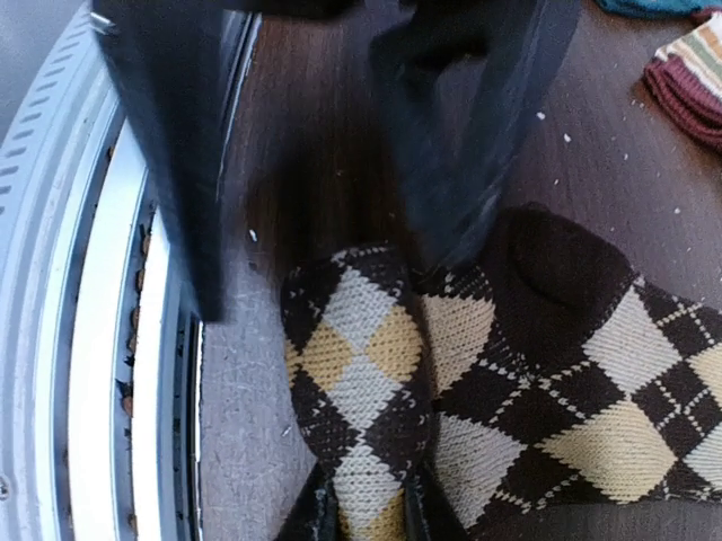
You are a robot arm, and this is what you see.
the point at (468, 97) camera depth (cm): 14.5
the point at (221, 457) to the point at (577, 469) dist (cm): 10.5
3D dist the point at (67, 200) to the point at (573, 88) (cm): 23.3
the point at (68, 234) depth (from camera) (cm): 12.1
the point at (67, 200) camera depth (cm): 12.6
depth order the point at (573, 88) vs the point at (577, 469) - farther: point at (573, 88)
